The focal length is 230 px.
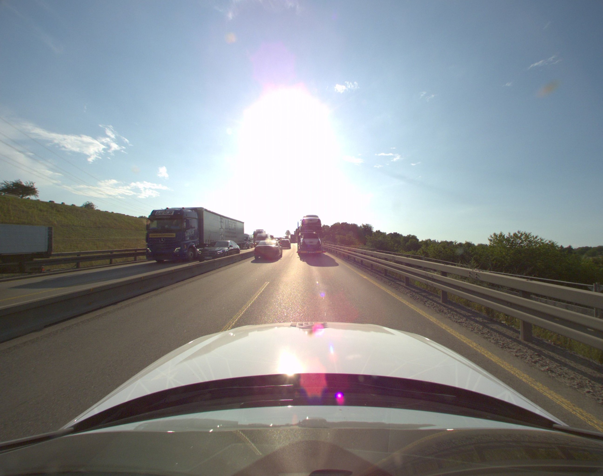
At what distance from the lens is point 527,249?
3184 cm

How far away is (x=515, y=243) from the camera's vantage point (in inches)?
1352

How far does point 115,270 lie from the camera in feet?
38.7

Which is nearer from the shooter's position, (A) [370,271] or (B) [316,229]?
(A) [370,271]

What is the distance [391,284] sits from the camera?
24.5ft

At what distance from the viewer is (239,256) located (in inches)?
645

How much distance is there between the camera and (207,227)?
737 inches

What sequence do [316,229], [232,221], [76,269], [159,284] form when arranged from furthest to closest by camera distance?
[232,221] > [316,229] > [76,269] > [159,284]

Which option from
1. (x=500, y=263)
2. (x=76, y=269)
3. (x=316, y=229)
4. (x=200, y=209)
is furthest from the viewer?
(x=500, y=263)

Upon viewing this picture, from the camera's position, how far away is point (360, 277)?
8.83 metres

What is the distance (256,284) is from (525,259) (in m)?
38.4

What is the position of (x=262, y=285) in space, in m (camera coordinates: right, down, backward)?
(-1.45, 1.59, -7.52)

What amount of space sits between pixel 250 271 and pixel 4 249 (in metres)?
7.55

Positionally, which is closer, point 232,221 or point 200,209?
point 200,209

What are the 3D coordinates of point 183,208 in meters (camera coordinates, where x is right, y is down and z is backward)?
(-8.88, -2.03, -16.35)

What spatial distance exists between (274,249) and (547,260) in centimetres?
3988

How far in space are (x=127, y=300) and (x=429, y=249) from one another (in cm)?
4537

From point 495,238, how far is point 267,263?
130 feet

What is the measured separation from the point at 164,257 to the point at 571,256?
49.1 meters

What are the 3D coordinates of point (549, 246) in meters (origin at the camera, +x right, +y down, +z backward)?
(36.25, 1.46, -33.61)

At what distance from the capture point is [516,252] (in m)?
31.9

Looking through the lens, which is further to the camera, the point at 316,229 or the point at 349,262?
the point at 316,229

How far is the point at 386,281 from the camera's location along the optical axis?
7.98m
